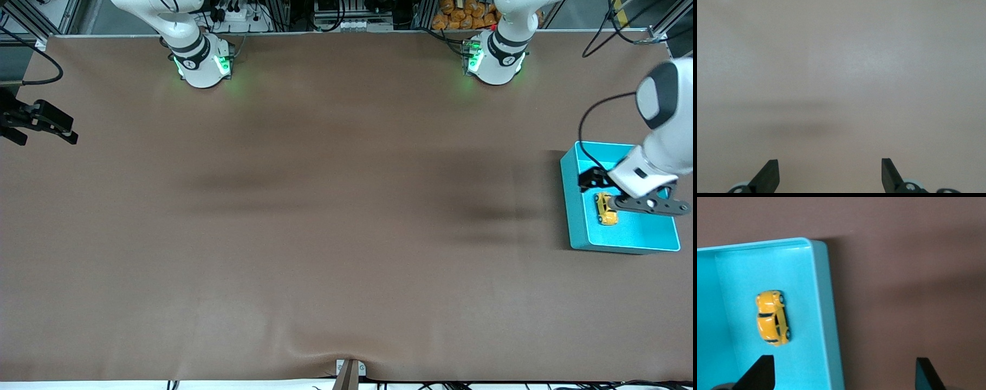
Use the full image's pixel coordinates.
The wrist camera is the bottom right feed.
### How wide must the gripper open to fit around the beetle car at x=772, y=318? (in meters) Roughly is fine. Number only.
0.05

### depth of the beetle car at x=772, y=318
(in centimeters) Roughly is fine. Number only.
42

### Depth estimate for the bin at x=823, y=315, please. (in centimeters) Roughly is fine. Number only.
34

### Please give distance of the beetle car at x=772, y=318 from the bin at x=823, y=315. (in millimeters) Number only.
133

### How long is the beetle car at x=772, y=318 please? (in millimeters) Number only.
102

